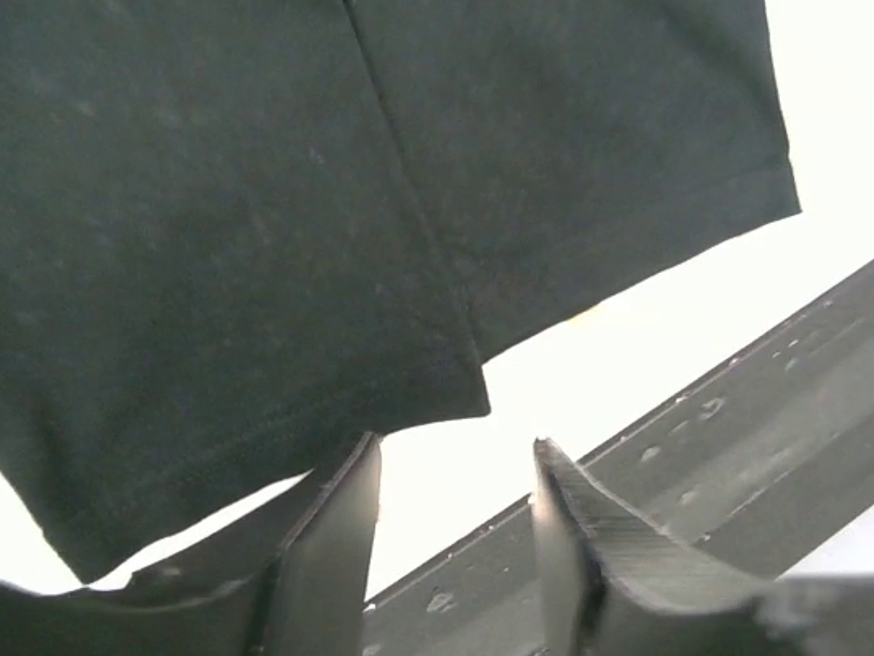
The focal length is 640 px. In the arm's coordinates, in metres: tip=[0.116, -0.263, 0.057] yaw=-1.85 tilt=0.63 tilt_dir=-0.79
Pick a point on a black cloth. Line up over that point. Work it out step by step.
Black cloth: pixel (278, 184)
Spot straight below the gripper: (410, 382)
Gap right in the image ≈ -0.032 m
Gap up in the image ≈ 0.057 m
Image right, in the arm's axes = (cos(yaw), sin(yaw)) = (cos(-1.85), sin(-1.85)) = (-0.276, -0.961)
Image up, in the arm's axes = (-sin(yaw), cos(yaw)) = (0.961, -0.276)
Move = gap right × image right + gap up × image up = -0.032 × (-0.276, -0.961) + 0.057 × (0.961, -0.276) = (0.064, 0.015) m
New position = tip + move = (0.116, -0.263) + (0.064, 0.015) = (0.180, -0.248) m
Distance to move = √(0.064² + 0.015²) = 0.066 m
Already lined up (within 0.02 m)? 0.066 ≥ 0.02, so no
